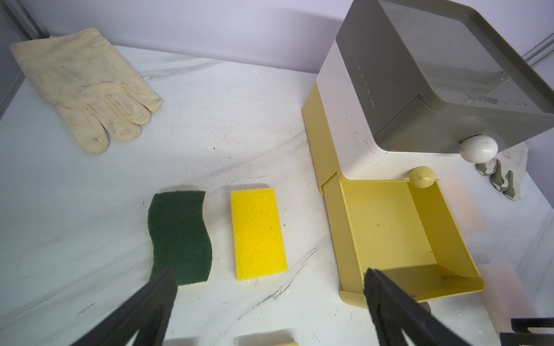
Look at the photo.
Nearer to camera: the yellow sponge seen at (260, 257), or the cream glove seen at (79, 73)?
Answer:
The yellow sponge
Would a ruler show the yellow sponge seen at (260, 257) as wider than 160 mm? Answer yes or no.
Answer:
No
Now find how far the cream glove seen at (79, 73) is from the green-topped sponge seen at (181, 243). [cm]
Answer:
33.2 cm
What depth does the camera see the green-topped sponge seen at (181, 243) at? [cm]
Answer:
24.5 cm
